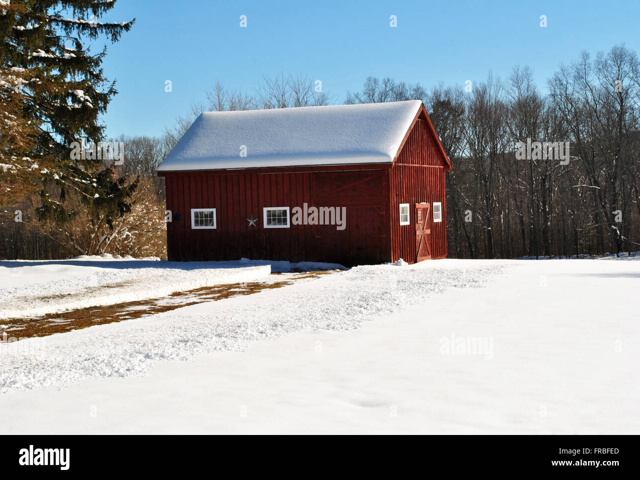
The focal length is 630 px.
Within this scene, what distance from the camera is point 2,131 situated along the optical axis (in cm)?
1664

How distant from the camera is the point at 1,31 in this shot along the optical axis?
17798 millimetres

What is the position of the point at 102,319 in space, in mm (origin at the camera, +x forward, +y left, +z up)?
(10541, 3647, -1336)

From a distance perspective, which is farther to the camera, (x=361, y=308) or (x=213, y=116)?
(x=213, y=116)

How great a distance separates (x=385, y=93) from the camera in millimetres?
50134

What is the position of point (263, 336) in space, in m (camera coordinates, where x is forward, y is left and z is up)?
(8.36, 0.75, -1.28)

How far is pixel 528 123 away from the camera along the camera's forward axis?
4027 centimetres

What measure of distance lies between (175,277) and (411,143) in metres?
10.1

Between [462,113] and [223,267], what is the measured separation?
2808cm

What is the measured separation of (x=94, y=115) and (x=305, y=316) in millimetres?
15339

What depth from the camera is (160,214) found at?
30.6 m

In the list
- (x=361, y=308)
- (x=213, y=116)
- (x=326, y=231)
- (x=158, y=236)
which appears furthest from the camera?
(x=158, y=236)

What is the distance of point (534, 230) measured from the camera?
37.8 metres

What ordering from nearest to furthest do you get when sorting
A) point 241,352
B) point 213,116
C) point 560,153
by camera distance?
point 241,352
point 213,116
point 560,153

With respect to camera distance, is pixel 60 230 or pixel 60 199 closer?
pixel 60 199

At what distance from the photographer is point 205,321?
9591 millimetres

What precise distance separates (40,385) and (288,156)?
15464mm

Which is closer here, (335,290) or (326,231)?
(335,290)

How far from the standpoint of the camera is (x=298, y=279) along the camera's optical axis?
16671 millimetres

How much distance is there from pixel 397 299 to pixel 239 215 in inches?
434

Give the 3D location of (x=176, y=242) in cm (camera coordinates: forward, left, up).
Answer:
(2210, 503, -8)

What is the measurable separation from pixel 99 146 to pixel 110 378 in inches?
734

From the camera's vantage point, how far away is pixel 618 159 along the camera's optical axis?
36.2 metres
